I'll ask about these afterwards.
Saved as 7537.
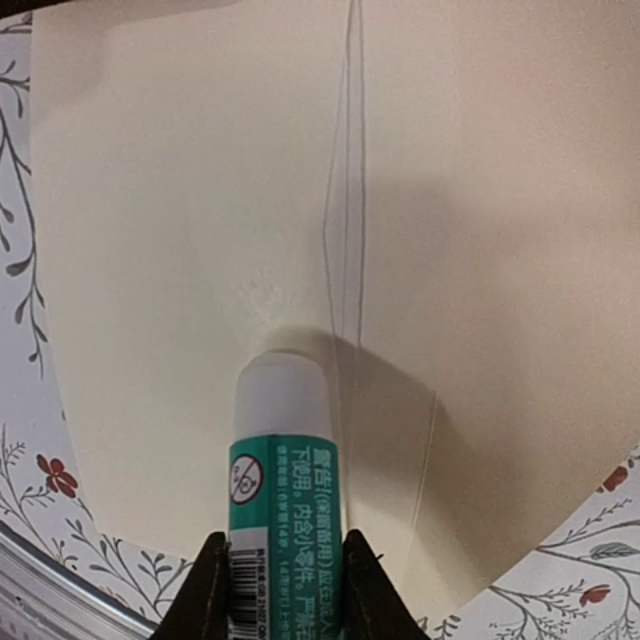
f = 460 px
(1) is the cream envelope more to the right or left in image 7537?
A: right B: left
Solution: A
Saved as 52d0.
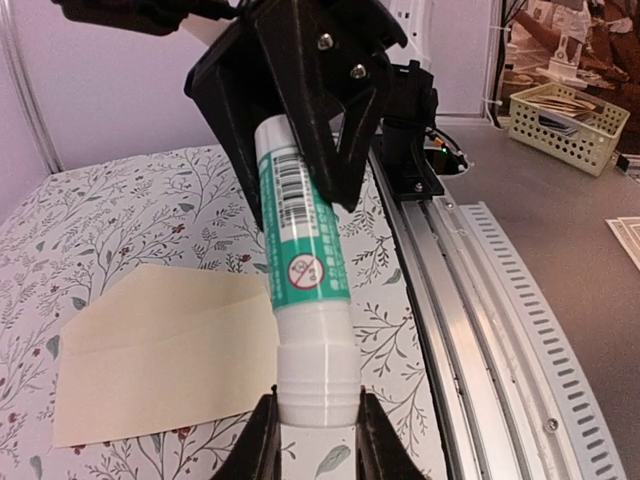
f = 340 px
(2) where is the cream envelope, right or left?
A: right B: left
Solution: B
